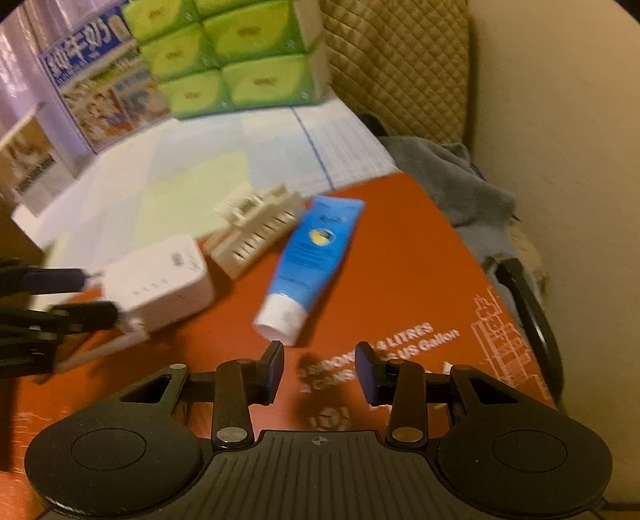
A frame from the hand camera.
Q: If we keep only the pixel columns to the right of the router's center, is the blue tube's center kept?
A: yes
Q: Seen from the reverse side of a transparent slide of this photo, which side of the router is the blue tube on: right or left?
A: left
